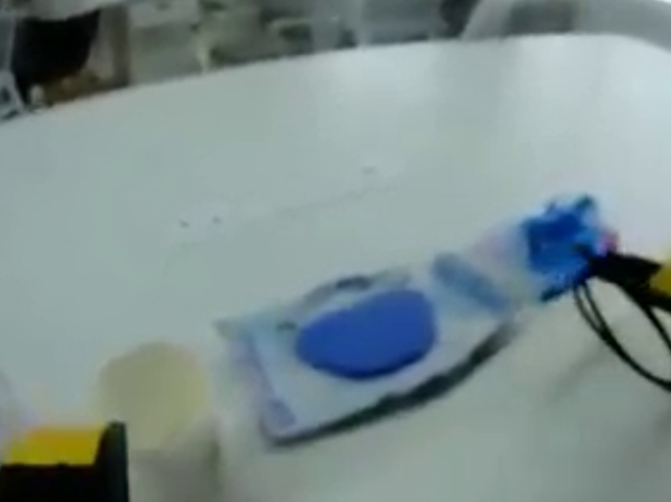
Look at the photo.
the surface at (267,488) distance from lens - 0.274 m
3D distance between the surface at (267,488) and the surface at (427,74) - 0.893 m
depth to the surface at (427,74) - 0.979 m
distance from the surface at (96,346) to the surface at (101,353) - 0.010 m
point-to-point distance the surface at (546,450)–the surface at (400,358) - 0.117 m
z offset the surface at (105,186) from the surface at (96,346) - 0.215 m
